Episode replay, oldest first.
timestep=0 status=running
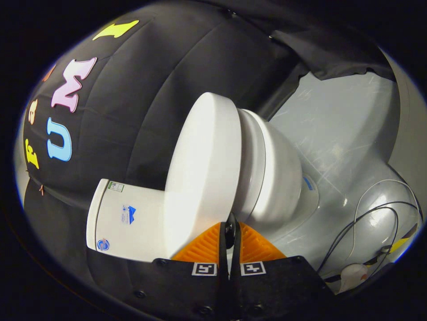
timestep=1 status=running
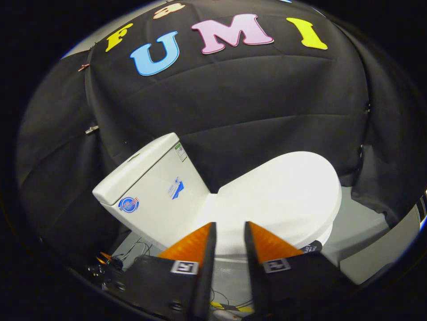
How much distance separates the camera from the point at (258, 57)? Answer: 0.455m
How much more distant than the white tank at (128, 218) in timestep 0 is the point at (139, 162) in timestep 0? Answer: 0.457m
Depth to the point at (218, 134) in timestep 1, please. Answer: 0.782m
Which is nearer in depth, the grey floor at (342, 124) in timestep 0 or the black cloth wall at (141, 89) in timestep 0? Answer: the grey floor
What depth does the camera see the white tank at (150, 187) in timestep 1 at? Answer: 0.382m
